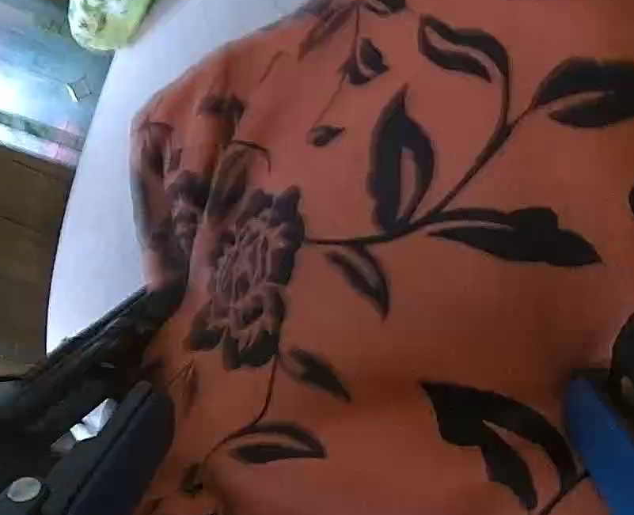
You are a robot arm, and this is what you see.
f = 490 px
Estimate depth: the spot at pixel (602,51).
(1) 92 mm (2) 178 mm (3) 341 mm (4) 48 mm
1
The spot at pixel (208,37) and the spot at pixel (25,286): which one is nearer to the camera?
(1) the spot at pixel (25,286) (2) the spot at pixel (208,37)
2
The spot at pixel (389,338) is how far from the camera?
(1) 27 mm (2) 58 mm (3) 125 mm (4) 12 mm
3
